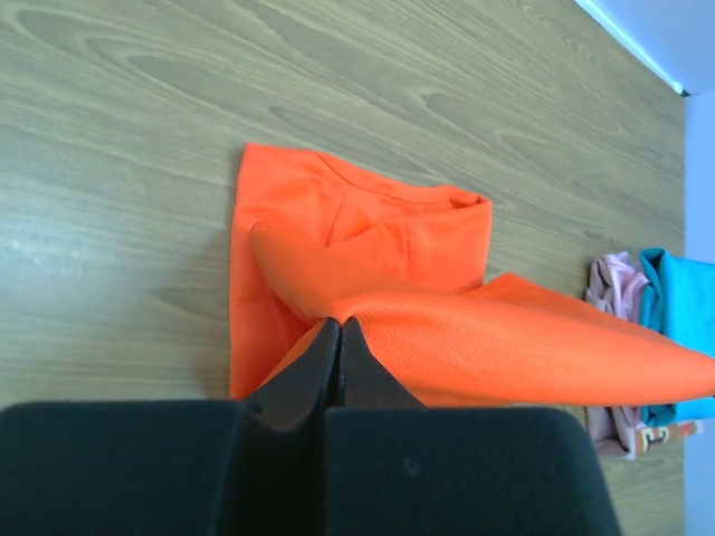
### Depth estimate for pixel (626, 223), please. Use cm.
59.6

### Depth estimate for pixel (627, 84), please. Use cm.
62.7

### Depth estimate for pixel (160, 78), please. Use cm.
28.5

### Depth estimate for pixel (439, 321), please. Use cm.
15.8

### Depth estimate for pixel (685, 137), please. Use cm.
72.2

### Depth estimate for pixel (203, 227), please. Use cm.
29.4

